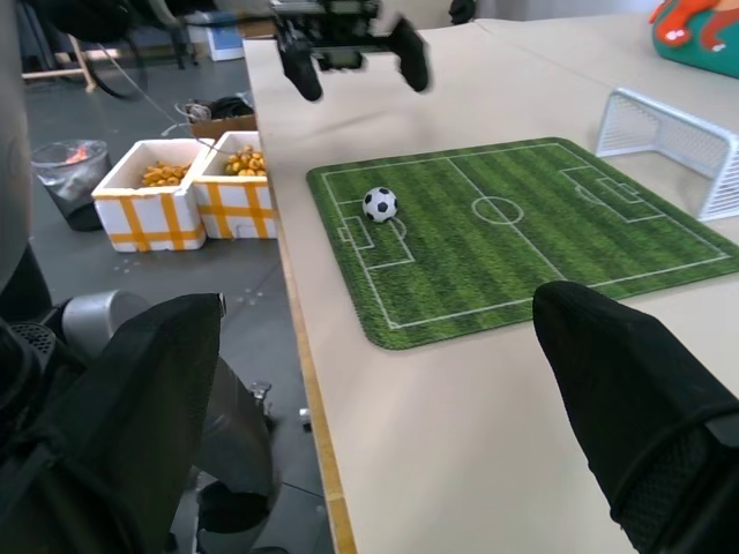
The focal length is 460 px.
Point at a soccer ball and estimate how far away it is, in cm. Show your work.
Pixel: (381, 202)
Opposite edges: (379, 187), (379, 222)
Span in pixels = 222 - 187 = 35 px
Real span ≈ 2.3 cm
Depth = focal length * real span / span in pixels = 460 * 2.3 / 35 = 30.2 cm
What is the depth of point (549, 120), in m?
0.444
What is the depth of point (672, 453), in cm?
6.2
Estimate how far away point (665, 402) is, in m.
0.062
